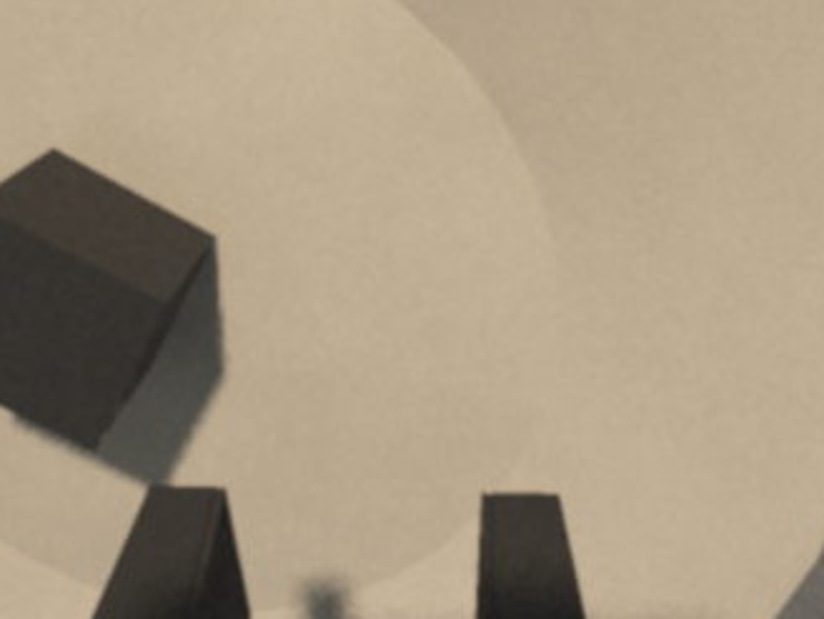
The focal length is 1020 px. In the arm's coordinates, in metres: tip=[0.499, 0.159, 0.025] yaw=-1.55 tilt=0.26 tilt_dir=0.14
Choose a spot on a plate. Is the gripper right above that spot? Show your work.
Plate: pixel (396, 299)
Going straight down, the gripper lands at: (408, 306)
Offset right in the picture ≈ -0.002 m
Offset up in the picture ≈ 0.001 m
Picture right, in the arm's axes = (cos(yaw), sin(yaw)) = (cos(-1.55), sin(-1.55)) = (0.021, -1.000)
Picture up, in the arm's axes = (-sin(yaw), cos(yaw)) = (1.000, 0.021)
Move = offset right × picture right + offset up × picture up = -0.002 × (0.021, -1.000) + 0.001 × (1.000, 0.021) = (0.001, 0.002) m
Target = tip + move = (0.499, 0.159) + (0.001, 0.002) = (0.500, 0.161) m
Distance to move = √(0.001² + 0.002²) = 0.002 m
Lined up (within 0.02 m)? 0.002 < 0.02, so yes
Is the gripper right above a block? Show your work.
Block: pixel (61, 296)
Going straight down, the gripper lands at: (408, 306)
Offset right in the picture ≈ -0.048 m
Offset up in the picture ≈ 0.012 m
Picture right, in the arm's axes = (cos(yaw), sin(yaw)) = (cos(-1.55), sin(-1.55)) = (0.021, -1.000)
Picture up, in the arm's axes = (-sin(yaw), cos(yaw)) = (1.000, 0.021)
Move = offset right × picture right + offset up × picture up = -0.048 × (0.021, -1.000) + 0.012 × (1.000, 0.021) = (0.011, 0.048) m
Target = tip + move = (0.499, 0.159) + (0.011, 0.048) = (0.510, 0.207) m
Distance to move = √(0.011² + 0.048²) = 0.049 m
Lined up (within 0.02 m)? 0.049 ≥ 0.02, so no
